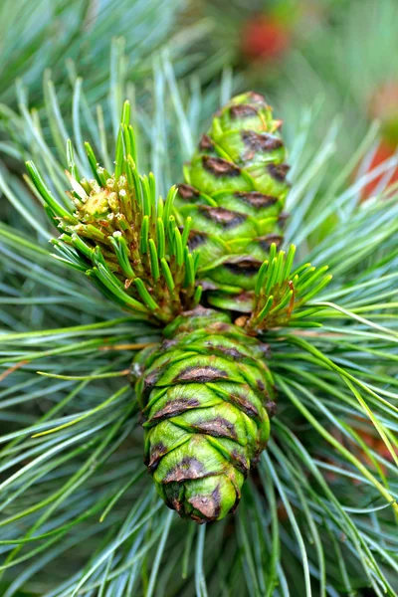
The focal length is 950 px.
(1) Find the distance between the lower pine cone located at [204, 411] and the camera. (in cm)
Solution: ~25.2 centimetres.
(2) What's the camera depth reading for the upper pine cone located at [236, 193] in cm?
Solution: ~28.1 centimetres.
(3) Range to the pine branch located at [285, 292] in cm?
Solution: ~26.8 centimetres.
(4) Distance of pixel [233, 265] from camera < 21 centimetres? Answer yes or no.
Solution: No.
(5) Distance of pixel [202, 481] from the lens in cm?
Solution: ~24.6 centimetres.
(6) For this image, determine the depth of pixel [189, 380]. (in cm)
Solution: ~25.6 centimetres.
(7) Along the viewing direction, how far away is pixel [131, 221] in cm?
Solution: ~25.8 centimetres.
